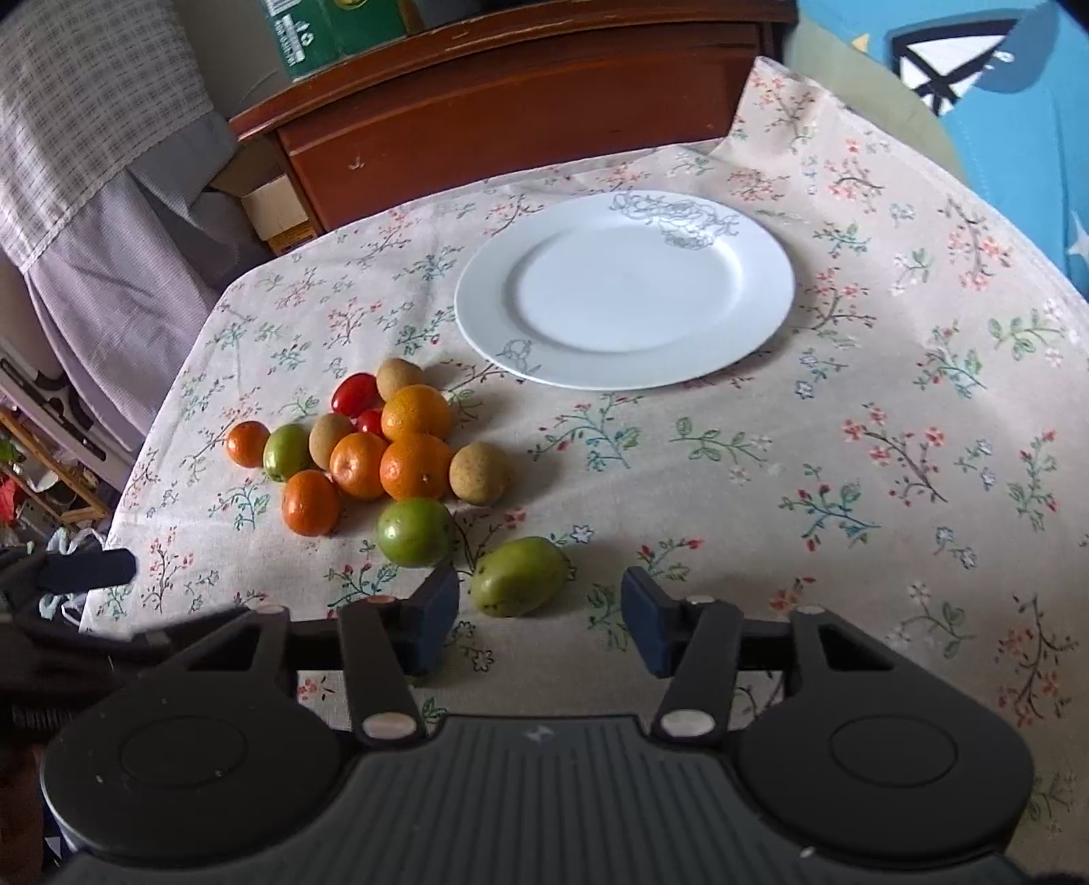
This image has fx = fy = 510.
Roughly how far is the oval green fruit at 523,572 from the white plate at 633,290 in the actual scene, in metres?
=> Around 0.190 metres
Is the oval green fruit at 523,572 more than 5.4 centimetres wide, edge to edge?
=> No
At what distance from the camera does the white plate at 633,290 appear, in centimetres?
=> Around 28.7 centimetres
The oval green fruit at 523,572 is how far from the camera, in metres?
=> Around 0.176 metres
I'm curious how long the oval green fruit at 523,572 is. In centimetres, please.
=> Around 3.7 centimetres
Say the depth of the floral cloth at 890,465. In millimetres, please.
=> Around 186 millimetres
